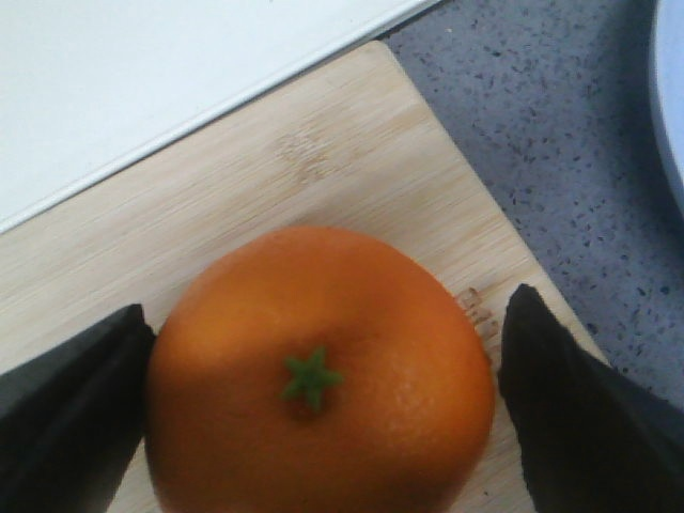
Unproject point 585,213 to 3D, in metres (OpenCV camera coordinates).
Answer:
(0.079, -0.006, 0.171)

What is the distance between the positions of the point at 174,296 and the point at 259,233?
0.03 metres

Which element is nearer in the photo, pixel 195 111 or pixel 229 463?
pixel 229 463

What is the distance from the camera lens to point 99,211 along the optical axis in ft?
0.53

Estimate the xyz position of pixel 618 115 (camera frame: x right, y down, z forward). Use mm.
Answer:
(94, -40, 181)

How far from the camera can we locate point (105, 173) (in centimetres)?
16.6

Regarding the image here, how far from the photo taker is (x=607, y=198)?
0.17 metres

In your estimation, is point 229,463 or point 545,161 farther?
point 545,161

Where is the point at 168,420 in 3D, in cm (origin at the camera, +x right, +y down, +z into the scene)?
(-3.1, 3.3, 9.4)

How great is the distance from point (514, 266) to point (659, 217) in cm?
5.7

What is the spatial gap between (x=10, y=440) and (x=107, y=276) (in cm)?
9.7

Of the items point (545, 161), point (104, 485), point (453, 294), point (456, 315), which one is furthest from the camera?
point (545, 161)

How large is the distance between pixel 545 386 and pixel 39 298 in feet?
0.46

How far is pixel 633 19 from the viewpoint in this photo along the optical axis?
0.19m

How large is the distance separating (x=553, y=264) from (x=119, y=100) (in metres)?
0.16

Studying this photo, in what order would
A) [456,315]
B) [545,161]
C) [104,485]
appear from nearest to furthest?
[104,485], [456,315], [545,161]

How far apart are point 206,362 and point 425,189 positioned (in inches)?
3.64

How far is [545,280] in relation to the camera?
0.506 feet

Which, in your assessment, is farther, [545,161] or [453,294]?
[545,161]

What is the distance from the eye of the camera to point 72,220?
0.16 metres

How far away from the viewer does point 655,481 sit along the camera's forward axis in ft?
0.21

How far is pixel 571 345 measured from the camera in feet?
0.28

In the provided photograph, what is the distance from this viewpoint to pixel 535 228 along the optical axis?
17.0 centimetres
